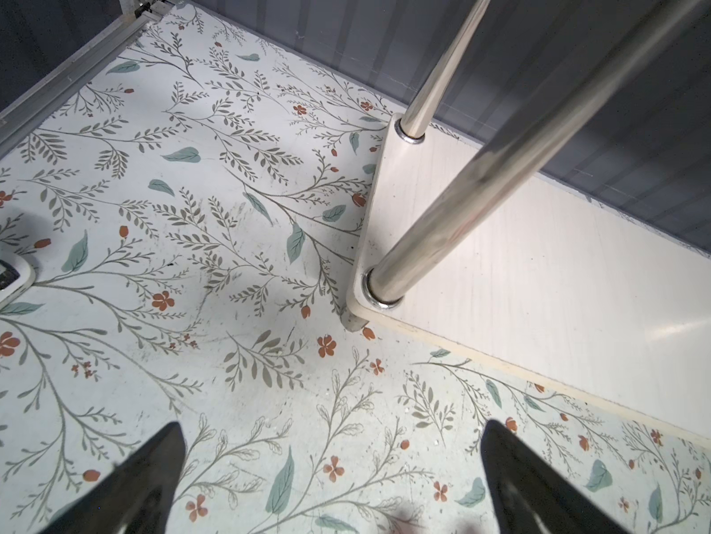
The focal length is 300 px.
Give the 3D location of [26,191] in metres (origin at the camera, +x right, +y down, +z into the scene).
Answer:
(-0.251, -0.054, 0.209)

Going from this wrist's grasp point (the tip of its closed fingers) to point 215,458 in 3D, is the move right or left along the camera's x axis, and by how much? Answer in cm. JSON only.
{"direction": "left", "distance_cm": 8.2}

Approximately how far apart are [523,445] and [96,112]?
0.374 m

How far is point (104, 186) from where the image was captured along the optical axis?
0.758 ft

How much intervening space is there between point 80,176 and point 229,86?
0.173 metres

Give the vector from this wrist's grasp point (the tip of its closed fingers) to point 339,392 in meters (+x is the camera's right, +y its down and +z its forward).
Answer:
(-0.005, 0.039, 0.137)

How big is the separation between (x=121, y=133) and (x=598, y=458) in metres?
0.511

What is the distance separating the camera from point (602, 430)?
30.3cm

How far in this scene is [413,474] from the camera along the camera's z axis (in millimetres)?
225

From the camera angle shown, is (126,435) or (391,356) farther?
(391,356)

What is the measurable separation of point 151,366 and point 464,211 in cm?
21.2

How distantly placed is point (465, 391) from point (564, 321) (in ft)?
0.307

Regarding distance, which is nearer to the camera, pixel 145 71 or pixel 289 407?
pixel 289 407

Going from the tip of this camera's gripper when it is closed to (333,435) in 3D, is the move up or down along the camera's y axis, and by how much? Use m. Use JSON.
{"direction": "down", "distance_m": 0.063}

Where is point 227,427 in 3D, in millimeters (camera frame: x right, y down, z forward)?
(-87, 101, 195)

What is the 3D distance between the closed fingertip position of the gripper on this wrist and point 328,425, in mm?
138

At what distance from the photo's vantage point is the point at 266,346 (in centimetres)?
22.5

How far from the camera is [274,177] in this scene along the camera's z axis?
29.3cm

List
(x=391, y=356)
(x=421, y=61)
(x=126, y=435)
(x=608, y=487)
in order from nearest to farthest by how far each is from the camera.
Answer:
(x=126, y=435), (x=391, y=356), (x=608, y=487), (x=421, y=61)

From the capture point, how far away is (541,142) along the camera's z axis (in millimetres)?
95

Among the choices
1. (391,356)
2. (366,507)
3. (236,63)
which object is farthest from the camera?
(236,63)

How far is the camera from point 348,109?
0.375 m

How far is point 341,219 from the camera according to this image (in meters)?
0.300

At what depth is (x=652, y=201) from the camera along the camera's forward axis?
509mm

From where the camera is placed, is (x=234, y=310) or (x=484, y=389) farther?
(x=484, y=389)

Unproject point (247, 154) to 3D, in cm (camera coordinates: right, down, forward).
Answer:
(-11.0, -10.5, 29.3)

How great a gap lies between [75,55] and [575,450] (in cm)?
65.1
